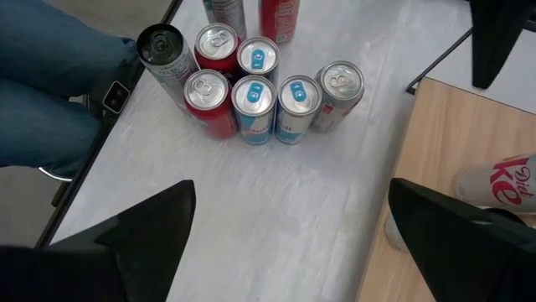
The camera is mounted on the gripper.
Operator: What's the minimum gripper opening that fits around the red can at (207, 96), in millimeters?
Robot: 54 mm.
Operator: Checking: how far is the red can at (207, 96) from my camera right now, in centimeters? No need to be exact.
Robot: 33 cm.
